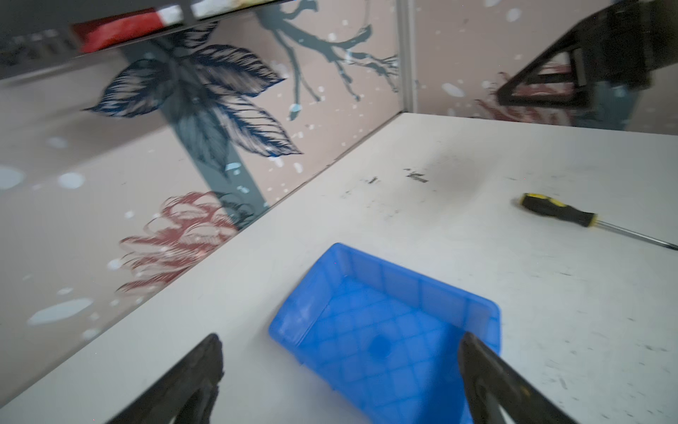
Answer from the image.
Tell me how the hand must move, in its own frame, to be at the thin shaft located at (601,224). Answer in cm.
36.0cm to the right / 7.5cm down / 21.0cm forward.
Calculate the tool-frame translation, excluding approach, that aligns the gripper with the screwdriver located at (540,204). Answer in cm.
30.0cm to the right / 6.3cm down.
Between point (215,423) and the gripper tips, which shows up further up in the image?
The gripper tips.
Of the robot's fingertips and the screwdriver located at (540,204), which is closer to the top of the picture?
The screwdriver located at (540,204).
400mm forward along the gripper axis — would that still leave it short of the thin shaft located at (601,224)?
No.
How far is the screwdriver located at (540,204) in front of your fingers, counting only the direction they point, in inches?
9.7in.
